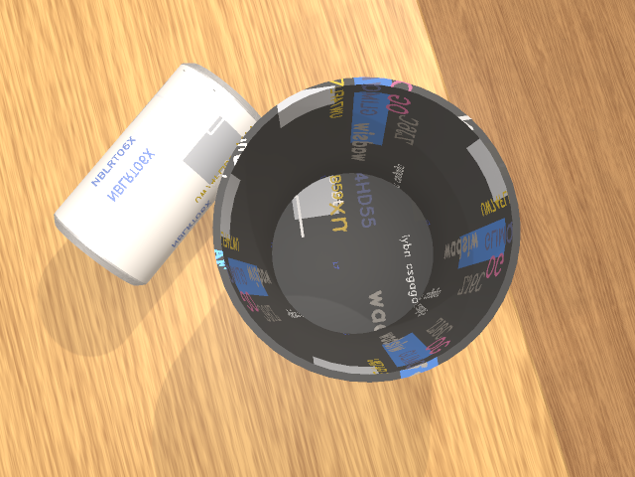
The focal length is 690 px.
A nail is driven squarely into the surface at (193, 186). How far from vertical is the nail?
48 deg
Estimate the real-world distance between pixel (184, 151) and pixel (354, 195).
5 in
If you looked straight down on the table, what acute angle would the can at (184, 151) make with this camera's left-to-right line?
52 deg
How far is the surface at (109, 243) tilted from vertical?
70 deg
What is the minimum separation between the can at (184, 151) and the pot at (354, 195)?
1 in
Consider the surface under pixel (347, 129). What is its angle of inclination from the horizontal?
82 deg
